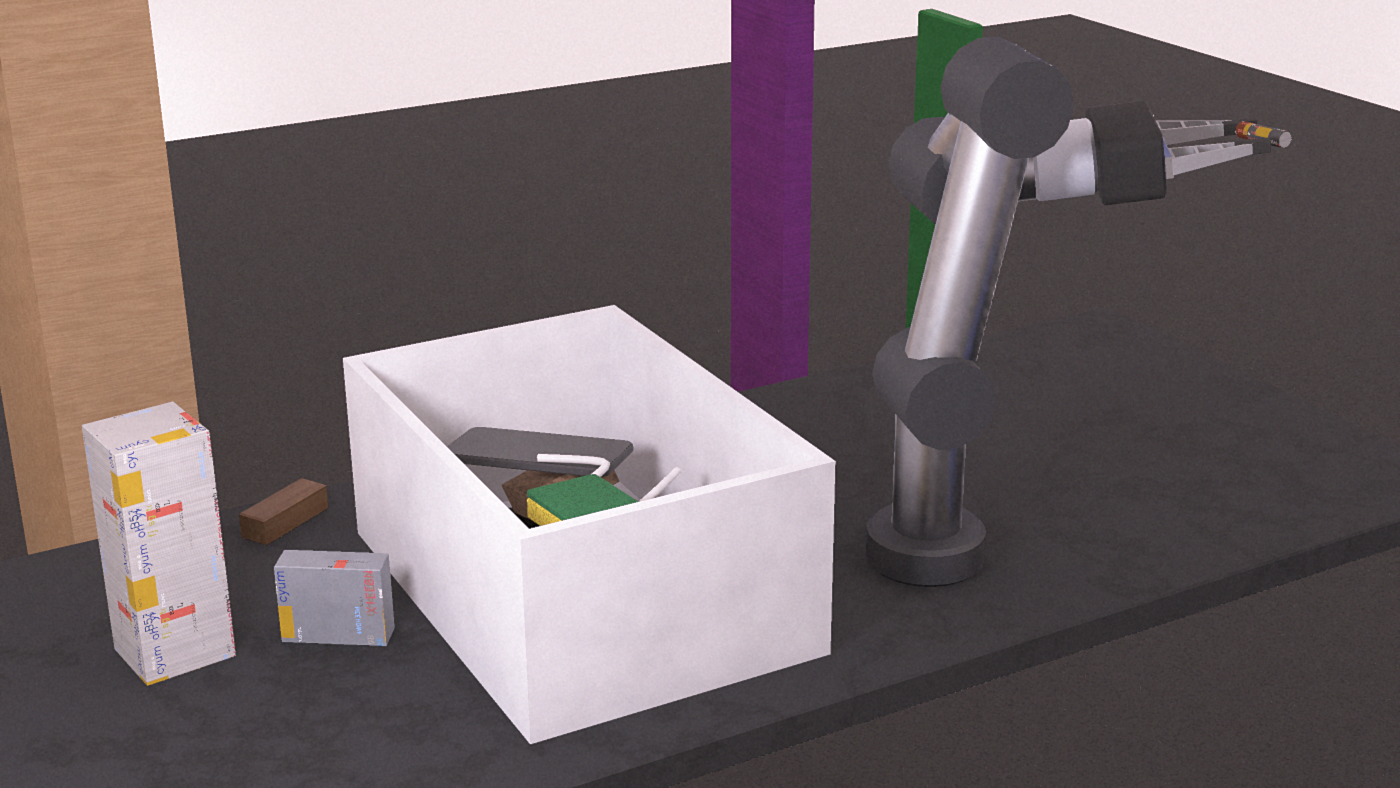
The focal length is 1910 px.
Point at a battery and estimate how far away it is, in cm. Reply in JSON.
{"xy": [1263, 132], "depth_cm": 157.2}
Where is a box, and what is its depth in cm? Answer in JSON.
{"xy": [334, 597], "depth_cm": 152.1}
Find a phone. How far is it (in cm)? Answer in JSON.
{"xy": [534, 444], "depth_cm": 165.6}
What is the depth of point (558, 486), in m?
1.527
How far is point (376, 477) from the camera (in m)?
1.628
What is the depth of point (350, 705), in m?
1.458
